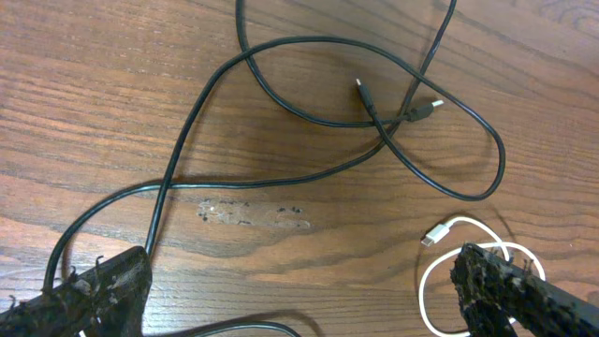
1. Which way is the small plug at (418, 112) from the fingertips, left or right, and how far? (in centimeters) Roughly is fine.
10 right
2. Forward distance along the gripper's axis, fingertips to the small plug at (418, 112)? (in centimeters) Roughly is fine. Digits only.
18
